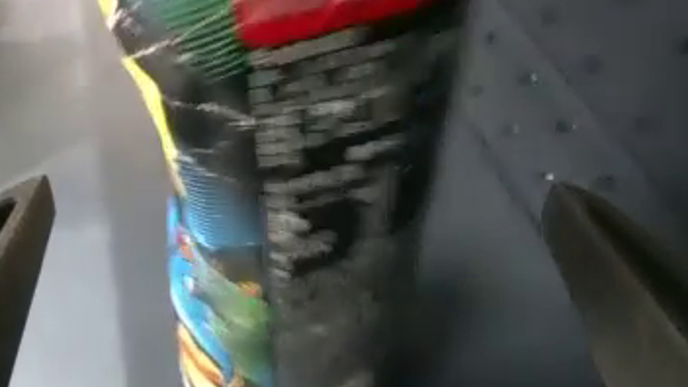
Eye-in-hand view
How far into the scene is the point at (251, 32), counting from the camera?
8.3 cm.
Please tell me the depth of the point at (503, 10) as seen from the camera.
25.8 cm.
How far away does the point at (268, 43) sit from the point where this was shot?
8.5 cm.
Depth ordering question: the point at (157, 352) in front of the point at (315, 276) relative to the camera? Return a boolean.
False
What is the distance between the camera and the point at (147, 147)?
27.7 cm.
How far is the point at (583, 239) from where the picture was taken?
11.4 cm.
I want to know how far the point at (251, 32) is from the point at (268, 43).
0.3 cm.
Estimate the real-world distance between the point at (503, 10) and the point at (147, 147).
15.6 cm.
